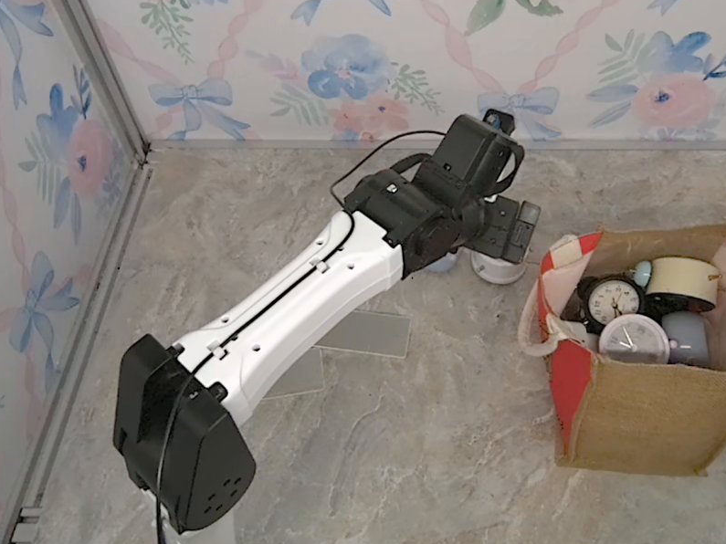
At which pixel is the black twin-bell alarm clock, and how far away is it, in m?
(601, 299), 0.925 m
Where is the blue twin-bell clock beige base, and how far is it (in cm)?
(674, 276), 85.8 cm
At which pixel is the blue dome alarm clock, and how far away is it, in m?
(690, 332), 0.862 m
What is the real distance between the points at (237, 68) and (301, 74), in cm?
10.5
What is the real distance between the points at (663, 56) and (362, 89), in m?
0.510
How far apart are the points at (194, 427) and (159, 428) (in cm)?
7.7
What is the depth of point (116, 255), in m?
1.109
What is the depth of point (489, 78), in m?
1.168
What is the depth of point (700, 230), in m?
0.837
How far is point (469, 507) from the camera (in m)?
0.846
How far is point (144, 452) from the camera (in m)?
0.492
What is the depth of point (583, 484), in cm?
86.4
